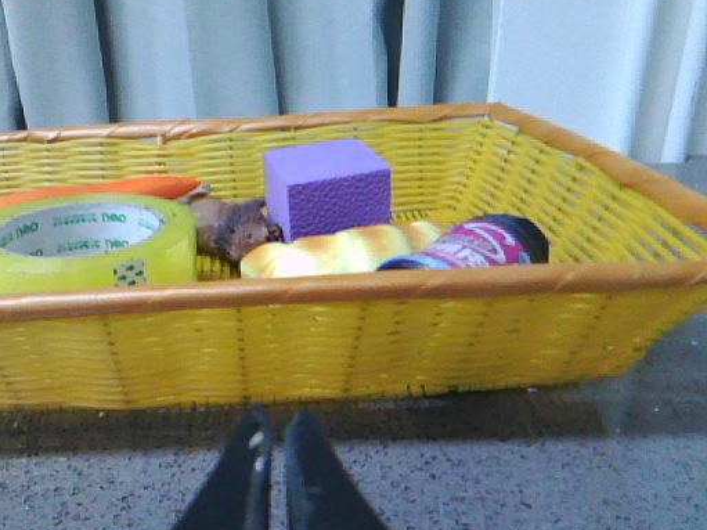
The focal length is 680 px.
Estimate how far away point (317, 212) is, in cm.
36.8
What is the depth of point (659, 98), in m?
0.598
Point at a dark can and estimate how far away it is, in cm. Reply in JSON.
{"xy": [493, 240], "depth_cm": 29.1}
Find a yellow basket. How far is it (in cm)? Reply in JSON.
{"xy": [223, 339], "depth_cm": 23.6}
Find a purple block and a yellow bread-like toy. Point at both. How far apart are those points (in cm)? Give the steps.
Purple block: pixel (327, 187), depth ≈ 36.2 cm
Yellow bread-like toy: pixel (357, 249), depth ≈ 31.9 cm
Offset across the image ≈ 3.7 cm
Depth offset = 36.2 - 31.9 = 4.3 cm
Straight-line distance = sqrt(offset across the image^2 + depth offset^2) = sqrt(3.7^2 + 4.3^2) = 5.7 cm
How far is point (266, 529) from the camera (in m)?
0.081
